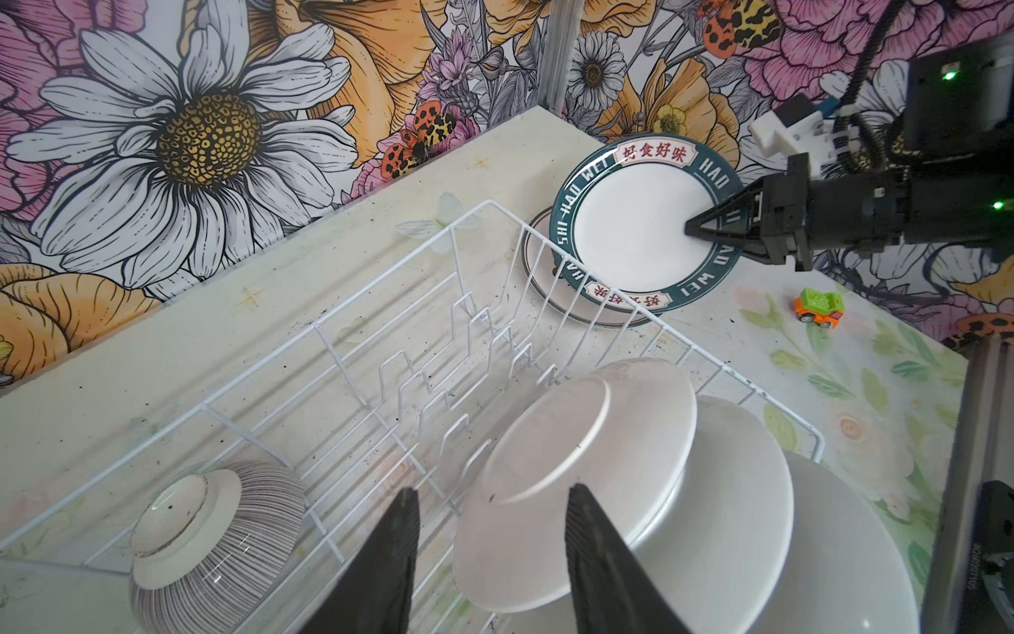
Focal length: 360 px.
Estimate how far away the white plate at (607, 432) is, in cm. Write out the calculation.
Actual size ≈ 17.8 cm
Edge pixels: (454, 573), (691, 387)
Size in pixels = √((691 − 454)² + (573 − 387)²) = 301 px
Distance = focal length × actual size / size in pixels = 360 × 17.8 / 301 = 21.3 cm
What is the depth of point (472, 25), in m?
0.518
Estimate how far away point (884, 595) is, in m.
0.147
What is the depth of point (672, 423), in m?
0.192
